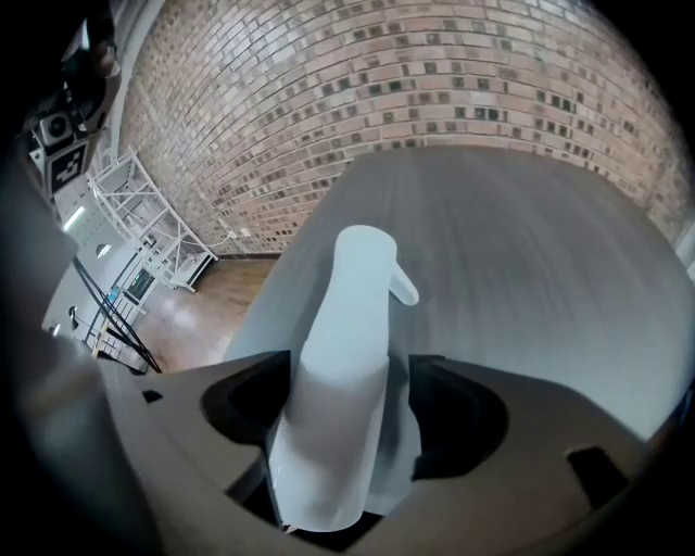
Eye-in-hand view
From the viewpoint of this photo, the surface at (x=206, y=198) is one hundred fifteen centimetres away.
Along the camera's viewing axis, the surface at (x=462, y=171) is twenty-eight centimetres out.
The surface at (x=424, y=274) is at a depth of sixteen centimetres.
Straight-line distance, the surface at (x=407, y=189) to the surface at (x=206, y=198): one hundred seventy-five centimetres.
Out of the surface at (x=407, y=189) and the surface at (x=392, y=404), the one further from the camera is the surface at (x=407, y=189).
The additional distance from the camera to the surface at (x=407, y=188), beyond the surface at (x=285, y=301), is ten centimetres.
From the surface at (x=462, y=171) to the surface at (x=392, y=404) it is forty-four centimetres.
